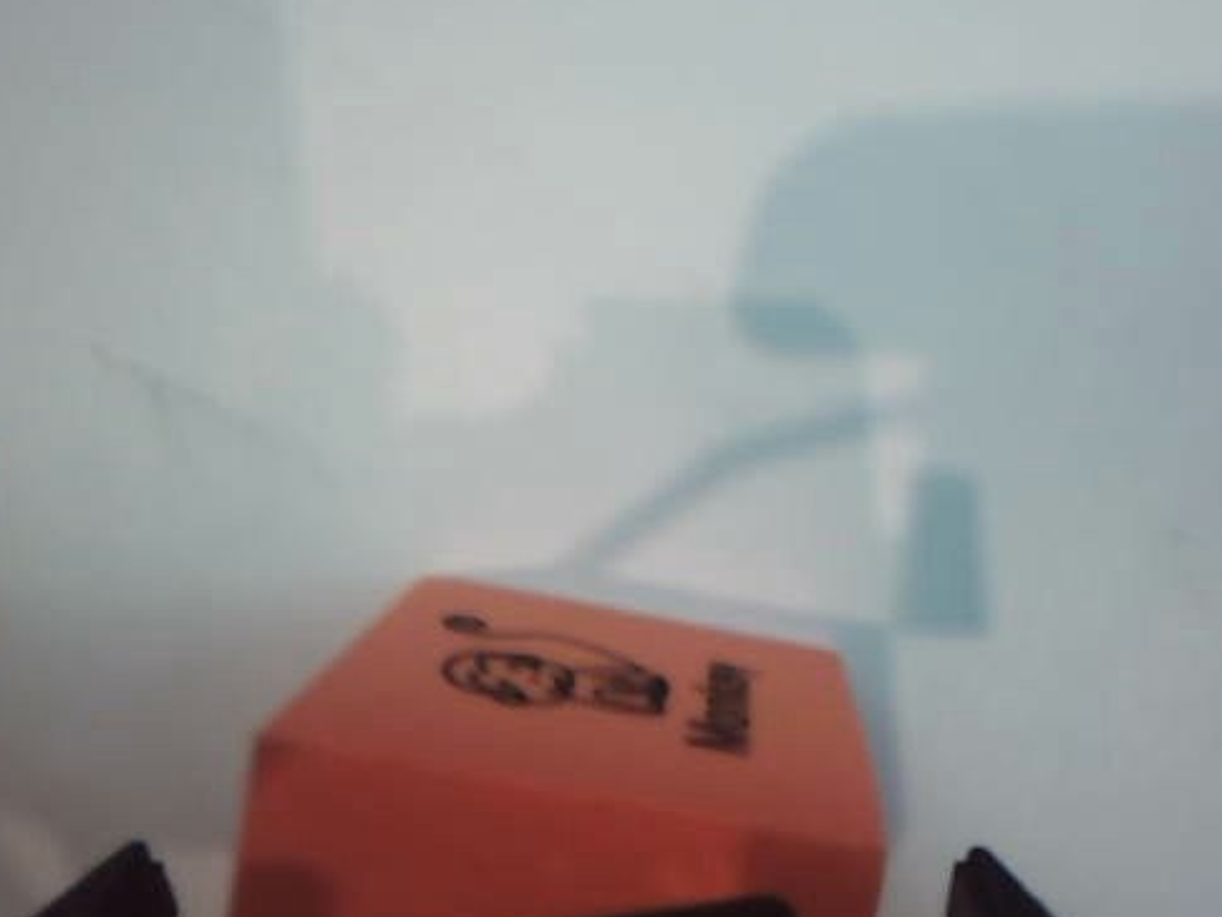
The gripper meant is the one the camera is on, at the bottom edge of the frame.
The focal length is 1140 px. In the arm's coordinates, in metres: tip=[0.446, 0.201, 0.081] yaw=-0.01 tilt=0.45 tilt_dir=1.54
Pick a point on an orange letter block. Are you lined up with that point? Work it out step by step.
Orange letter block: at (568, 855)
Where the gripper would land: (562, 890)
Gap right in the image ≈ 0.002 m
Gap up in the image ≈ 0.009 m
Image right, in the arm's axes = (cos(yaw), sin(yaw)) = (cos(-0.01), sin(-0.01)) = (1.000, -0.010)
Image up, in the arm's axes = (-sin(yaw), cos(yaw)) = (0.010, 1.000)
Move = gap right * image right + gap up * image up = 0.002 * (1.000, -0.010) + 0.009 * (0.010, 1.000) = (0.002, 0.009) m
New position = tip + move = (0.446, 0.201) + (0.002, 0.009) = (0.448, 0.210) m
Length of the move = sqrt(0.002^2 + 0.009^2) = 0.009 m
Lined up (within 0.02 m)? 0.009 < 0.02, so yes
